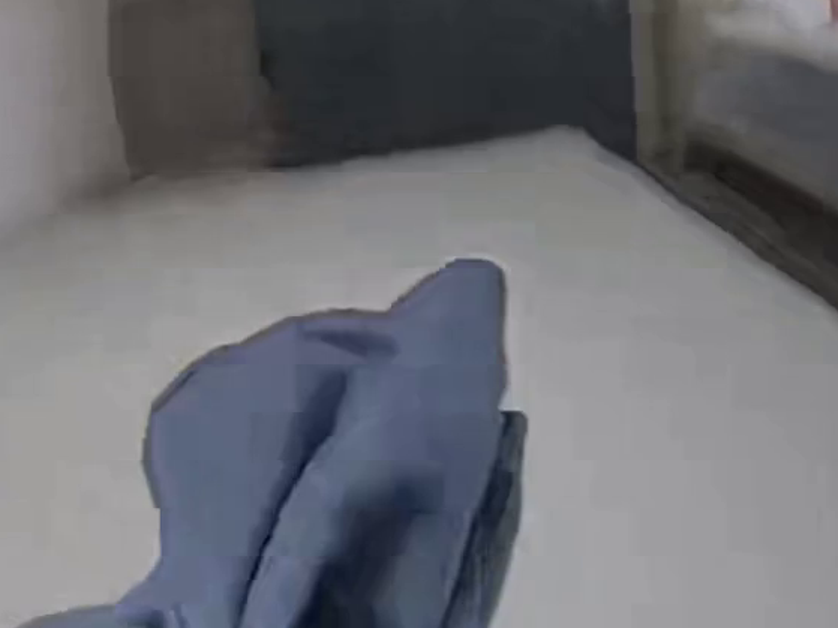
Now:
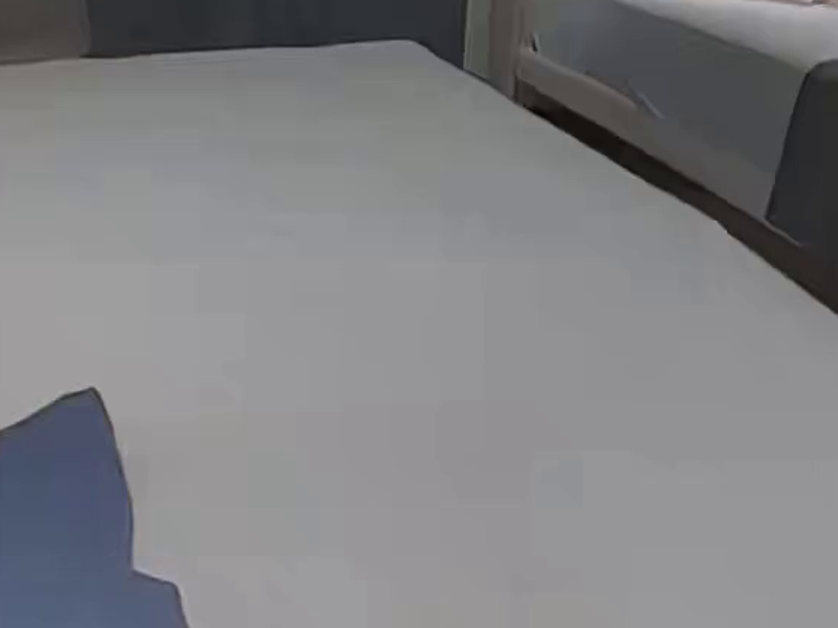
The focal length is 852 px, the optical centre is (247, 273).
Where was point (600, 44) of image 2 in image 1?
[761, 95]
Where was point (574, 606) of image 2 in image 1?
out of view
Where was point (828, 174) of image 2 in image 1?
out of view
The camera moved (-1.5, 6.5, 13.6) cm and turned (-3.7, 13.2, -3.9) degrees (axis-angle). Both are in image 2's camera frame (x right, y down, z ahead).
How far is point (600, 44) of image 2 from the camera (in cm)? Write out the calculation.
Same point in image 1: (761, 95)
Lens distortion: too large to triangulate
Estimated depth ≈ 225.4 cm
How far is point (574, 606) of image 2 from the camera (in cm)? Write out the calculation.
Same point in image 1: out of view, so can't triangulate
Estimated depth ≈ 29.4 cm
